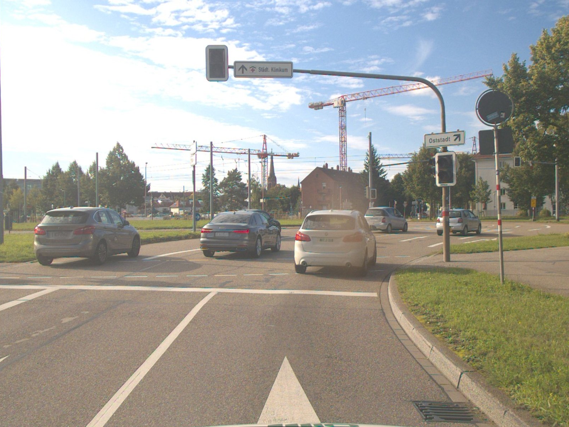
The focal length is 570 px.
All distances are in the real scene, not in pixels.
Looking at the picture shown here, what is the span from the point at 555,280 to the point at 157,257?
1186 centimetres

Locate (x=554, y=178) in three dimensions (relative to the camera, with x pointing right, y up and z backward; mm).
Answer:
(31959, 3899, -67985)

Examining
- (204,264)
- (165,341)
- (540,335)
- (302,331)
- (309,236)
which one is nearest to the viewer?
(540,335)

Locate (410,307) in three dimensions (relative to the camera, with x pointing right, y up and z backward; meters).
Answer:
(1.88, -1.34, -8.61)

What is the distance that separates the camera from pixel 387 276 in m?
13.9

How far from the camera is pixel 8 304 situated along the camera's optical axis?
931cm

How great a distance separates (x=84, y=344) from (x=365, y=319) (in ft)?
12.8

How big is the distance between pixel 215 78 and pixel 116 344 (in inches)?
446

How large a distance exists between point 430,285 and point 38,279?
8373 millimetres

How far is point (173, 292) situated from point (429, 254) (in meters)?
11.6

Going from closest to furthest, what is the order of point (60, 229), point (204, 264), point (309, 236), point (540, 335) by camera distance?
point (540, 335) → point (309, 236) → point (60, 229) → point (204, 264)

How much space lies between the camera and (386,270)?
1516 centimetres

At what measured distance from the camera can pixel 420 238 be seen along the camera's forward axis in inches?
1155

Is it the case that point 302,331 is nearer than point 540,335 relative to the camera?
No

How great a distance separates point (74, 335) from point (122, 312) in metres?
1.61

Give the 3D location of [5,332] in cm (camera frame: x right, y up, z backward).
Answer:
(-352, -142, -725)

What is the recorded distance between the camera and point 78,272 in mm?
14360

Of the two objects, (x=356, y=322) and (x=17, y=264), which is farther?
(x=17, y=264)

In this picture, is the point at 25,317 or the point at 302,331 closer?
the point at 302,331

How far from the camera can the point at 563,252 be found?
742 inches

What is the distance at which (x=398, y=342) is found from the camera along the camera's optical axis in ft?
23.0

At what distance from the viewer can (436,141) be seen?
57.2 ft

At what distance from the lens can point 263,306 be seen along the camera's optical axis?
937cm
